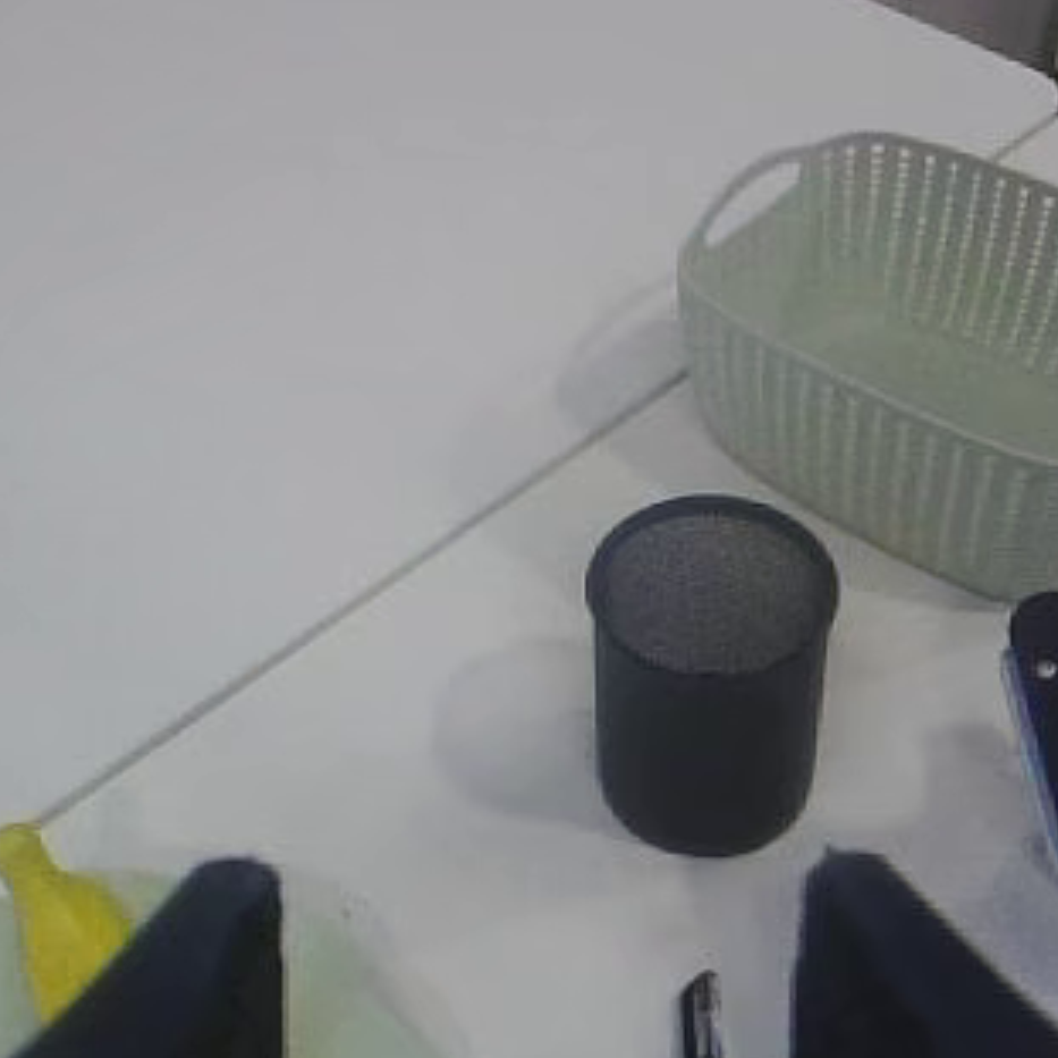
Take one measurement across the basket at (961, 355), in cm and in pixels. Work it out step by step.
Real size ≈ 17.3 cm
Edges: (857, 532), (1024, 178)
Size in the image = √((1024 - 857)² + (532 - 178)²) = 391 px
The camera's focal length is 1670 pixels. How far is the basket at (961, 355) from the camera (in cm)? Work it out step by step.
Depth = focal length · real size / size in the image = 1670 · 17.3 / 391 = 73.9 cm
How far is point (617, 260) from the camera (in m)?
0.838
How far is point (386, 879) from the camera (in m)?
0.597
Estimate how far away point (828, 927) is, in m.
0.107
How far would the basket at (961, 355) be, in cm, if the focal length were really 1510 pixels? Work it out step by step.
Depth = focal length · real size / size in the image = 1510 · 17.3 / 391 = 66.8 cm
